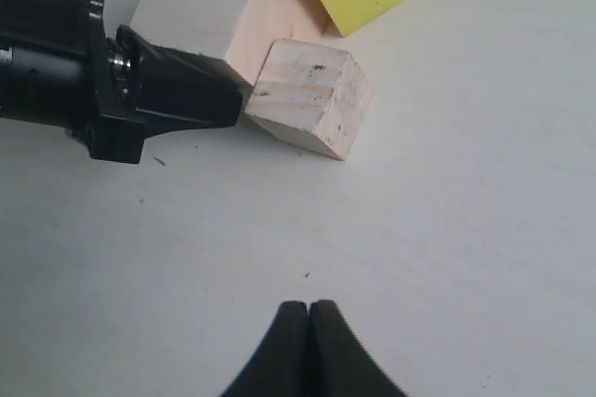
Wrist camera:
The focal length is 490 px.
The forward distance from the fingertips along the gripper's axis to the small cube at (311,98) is 170 millimetres.
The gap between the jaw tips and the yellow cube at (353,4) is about 245 millimetres.
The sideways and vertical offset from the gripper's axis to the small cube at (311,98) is 5 millimetres to the right and 34 millimetres up.
